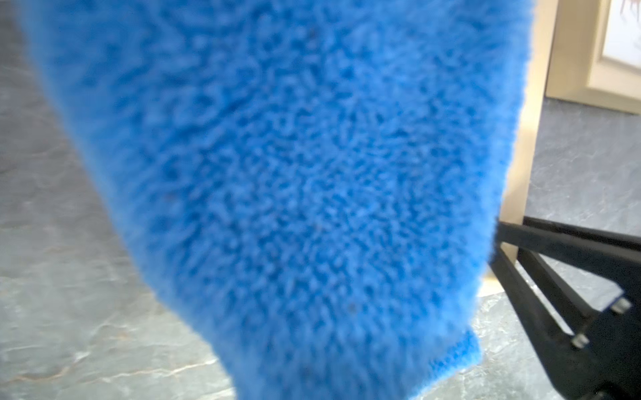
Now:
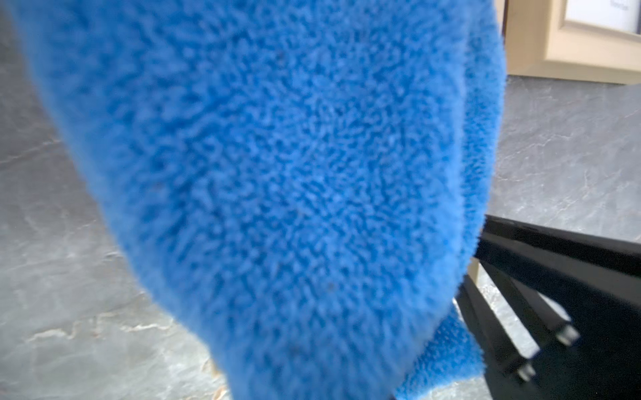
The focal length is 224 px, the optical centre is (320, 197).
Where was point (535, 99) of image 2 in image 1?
[568, 120]
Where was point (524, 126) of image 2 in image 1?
[558, 142]
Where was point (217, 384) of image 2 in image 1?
hidden
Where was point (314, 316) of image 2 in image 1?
moved
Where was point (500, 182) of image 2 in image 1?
[535, 190]
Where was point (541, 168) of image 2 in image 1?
[568, 181]
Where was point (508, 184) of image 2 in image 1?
[541, 193]
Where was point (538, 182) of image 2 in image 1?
[564, 193]
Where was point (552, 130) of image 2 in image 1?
[579, 148]
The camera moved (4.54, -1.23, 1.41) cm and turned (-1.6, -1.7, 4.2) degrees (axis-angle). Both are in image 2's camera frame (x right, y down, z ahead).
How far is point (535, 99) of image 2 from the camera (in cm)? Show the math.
In image 1: (568, 120)
Lens distortion: small
With the camera's turn undone = (568, 120) rotated by (1.6, 1.7, -4.2) degrees = (579, 91)
Parallax in x = 579 - 535 = 44 px
Pixels from centre = 579 - 320 = 259 px
Depth = (focal length * move right - pixels from centre * move ahead) / parallax = (224 * 4.54 - 259 * 1.41) / 44 = (1016.96 - 365.19) / 44 = 651.77 / 44 = 14.8 cm
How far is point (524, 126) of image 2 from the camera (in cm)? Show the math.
In image 1: (558, 142)
Lens distortion: small
With the camera's turn undone = (558, 142) rotated by (1.6, 1.7, -4.2) degrees = (570, 115)
Parallax in x = 570 - 524 = 46 px
Pixels from centre = 570 - 320 = 250 px
Depth = (focal length * move right - pixels from centre * move ahead) / parallax = (224 * 4.54 - 250 * 1.41) / 46 = (1016.96 - 352.5) / 46 = 664.46 / 46 = 14.4 cm
